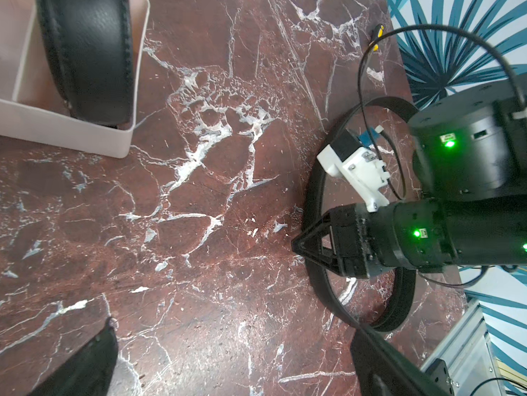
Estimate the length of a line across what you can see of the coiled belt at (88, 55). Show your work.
Real size ≈ 4.3 cm
Edges: (47, 59), (133, 52)
Apparent size = √((133 - 47)² + (59 - 52)²) = 86 px
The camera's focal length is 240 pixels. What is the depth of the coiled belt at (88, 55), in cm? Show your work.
Distance from the camera = focal length · real size / apparent size = 240 · 4.3 / 86 = 12.0 cm
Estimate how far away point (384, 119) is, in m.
0.48
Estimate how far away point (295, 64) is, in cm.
37.9
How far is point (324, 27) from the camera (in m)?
0.43
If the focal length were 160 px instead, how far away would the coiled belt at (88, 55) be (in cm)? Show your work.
Distance from the camera = focal length · real size / apparent size = 160 · 4.3 / 86 = 8.0 cm
